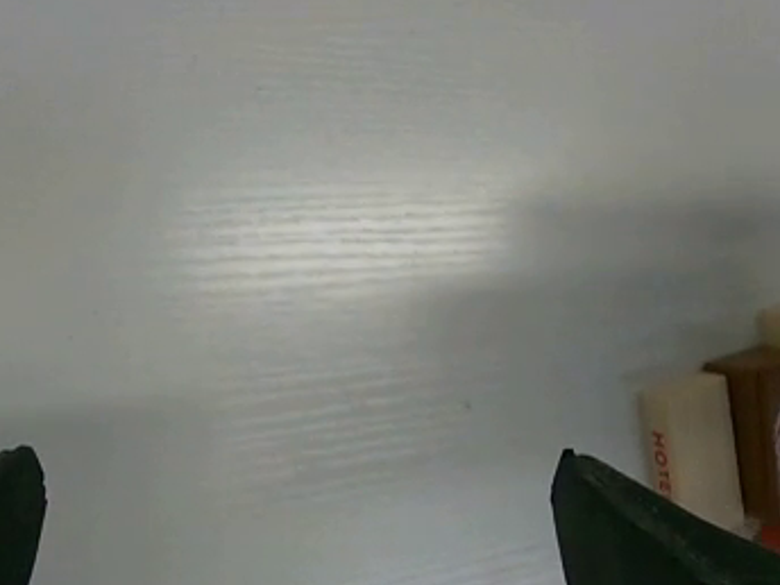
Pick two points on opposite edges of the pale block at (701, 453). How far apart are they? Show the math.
Actual span ≈ 3.3 cm
Edges: (646, 461), (734, 449)
Span in pixels = √((734 − 646)² + (461 − 449)²) = 89 px
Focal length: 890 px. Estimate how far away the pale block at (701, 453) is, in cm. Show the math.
Distance from the camera = focal length × actual span / span in pixels = 890 × 3.3 / 89 = 33.0 cm
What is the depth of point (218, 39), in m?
0.271
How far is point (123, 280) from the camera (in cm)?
26.9
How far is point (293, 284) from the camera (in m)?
0.286
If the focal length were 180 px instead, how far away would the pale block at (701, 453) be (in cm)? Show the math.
Distance from the camera = focal length × actual span / span in pixels = 180 × 3.3 / 89 = 6.7 cm
